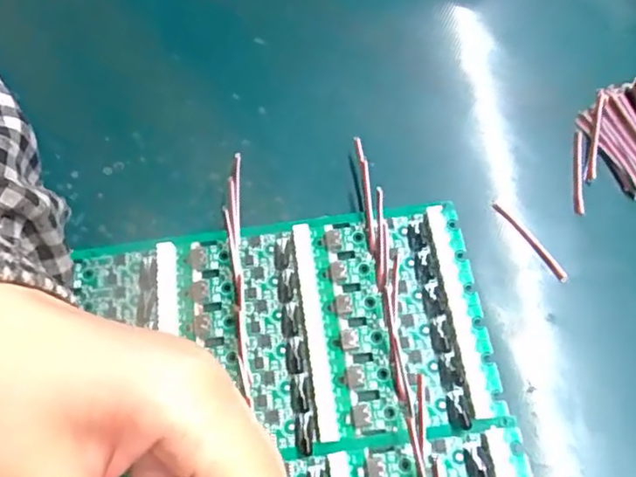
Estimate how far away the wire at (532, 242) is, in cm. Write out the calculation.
Opposite edges: (495, 201), (566, 280)
Real size ≈ 5.0 cm
Size in the image = √((566 − 495)² + (280 − 201)²) = 106 px
Focal length ≈ 580 px
Depth = focal length × real size / size in the image = 580 × 5.0 / 106 = 27.4 cm
